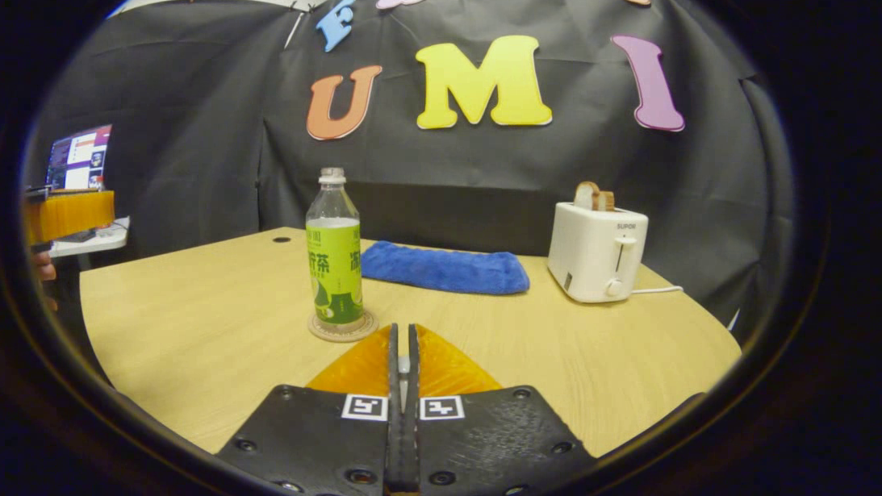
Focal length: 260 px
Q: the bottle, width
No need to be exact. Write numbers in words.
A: Five centimetres.
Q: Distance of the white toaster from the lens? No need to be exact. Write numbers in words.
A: Thirty-one centimetres.
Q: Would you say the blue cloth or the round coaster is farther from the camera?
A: The blue cloth.
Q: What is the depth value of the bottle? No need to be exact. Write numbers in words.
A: Twenty-five centimetres.
